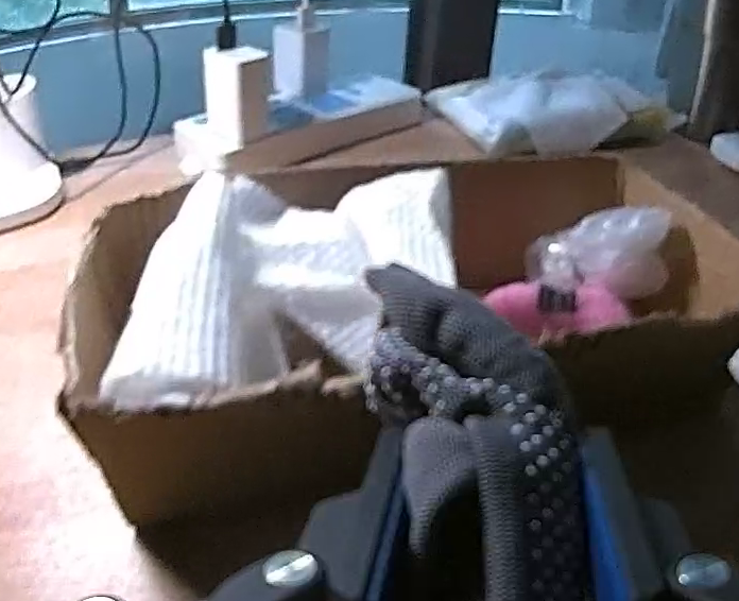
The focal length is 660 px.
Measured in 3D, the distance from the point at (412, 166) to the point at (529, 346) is 7.3 in.
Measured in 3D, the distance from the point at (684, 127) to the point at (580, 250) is 12.9 in.
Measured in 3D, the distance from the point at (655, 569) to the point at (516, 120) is 16.8 in.
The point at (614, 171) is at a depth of 12.4 in.
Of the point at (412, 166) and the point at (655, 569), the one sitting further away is the point at (412, 166).
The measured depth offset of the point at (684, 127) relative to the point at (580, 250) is 9.3 in.
